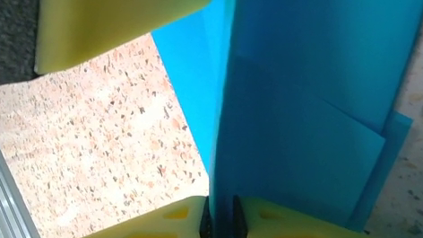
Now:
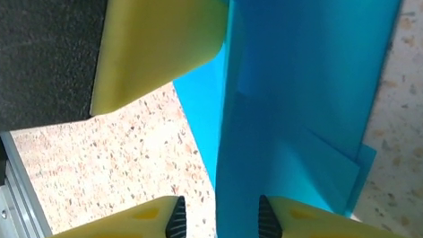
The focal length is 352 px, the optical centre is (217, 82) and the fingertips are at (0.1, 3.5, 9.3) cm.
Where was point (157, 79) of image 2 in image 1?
[130, 28]
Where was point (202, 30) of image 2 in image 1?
out of view
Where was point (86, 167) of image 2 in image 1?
[64, 148]
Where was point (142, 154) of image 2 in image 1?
[123, 131]
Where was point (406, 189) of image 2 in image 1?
out of view
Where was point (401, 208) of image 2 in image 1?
out of view
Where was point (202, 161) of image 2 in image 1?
[192, 137]
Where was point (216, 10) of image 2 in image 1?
out of view
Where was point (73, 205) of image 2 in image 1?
[52, 189]
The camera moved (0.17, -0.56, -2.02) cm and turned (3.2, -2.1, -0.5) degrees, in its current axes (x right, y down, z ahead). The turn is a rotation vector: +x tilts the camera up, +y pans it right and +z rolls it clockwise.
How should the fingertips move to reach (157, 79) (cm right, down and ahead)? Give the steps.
In image 1: (130, 28)
Lens distortion: small
With the camera's turn undone = (130, 28) rotated by (-3.2, 2.1, 0.5) degrees = (145, 48)
Shift in y = 48 - 79 = -31 px
Pixels from centre = 48 - 82 = -34 px
Depth = (focal length × move down - pixels from centre × move ahead) / shift = (352 × (-0.56) - (-34) × (-2.02)) / (-31) = (-197.12 - 68.68) / (-31) = -265.8 / (-31) = 8.6 cm
Right of the camera = (x - centre x) × depth / focal length = (157 - 217) × 8.6 / 352 = -1.5 cm
Down from the camera = (y - centre y) × depth / focal length = (79 - 82) × 8.6 / 352 = -0.1 cm
From the fingertips = (right, down, depth) - fingertips = (-1.5, -0.1, 8.6) - (0.1, 3.5, 9.3) = (-1.6, -3.6, -0.7) cm
Between the fingers? no
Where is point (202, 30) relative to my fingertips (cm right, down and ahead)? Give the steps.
In image 1: out of view, so can't triangulate
Estimated depth ≈ 8.6 cm
Right of the camera = (x - centre x) × depth / focal length = (202 - 217) × 8.6 / 352 = -0.4 cm
Down from the camera = (y - centre y) × depth / focal length = (30 - 82) × 8.6 / 352 = -1.3 cm
From the fingertips = (right, down, depth) - fingertips = (-0.4, -1.3, 8.6) - (0.1, 3.5, 9.3) = (-0.5, -4.8, -0.7) cm
Between the fingers? no
